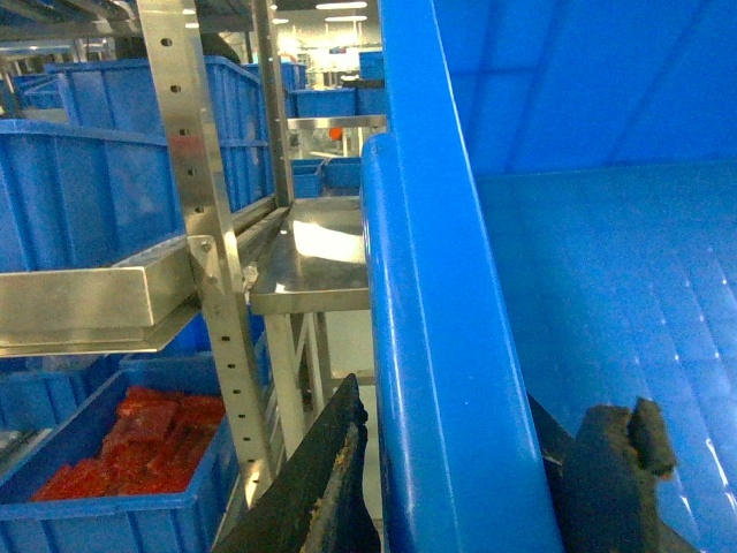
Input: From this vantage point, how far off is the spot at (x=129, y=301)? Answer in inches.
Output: 20.6 inches
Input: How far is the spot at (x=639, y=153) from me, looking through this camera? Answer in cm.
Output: 28.8 centimeters
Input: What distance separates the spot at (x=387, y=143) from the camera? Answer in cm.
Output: 9.6 centimeters
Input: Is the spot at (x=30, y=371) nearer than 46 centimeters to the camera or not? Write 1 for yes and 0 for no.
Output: 0
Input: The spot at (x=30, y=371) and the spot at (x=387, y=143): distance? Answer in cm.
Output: 131.0 centimeters
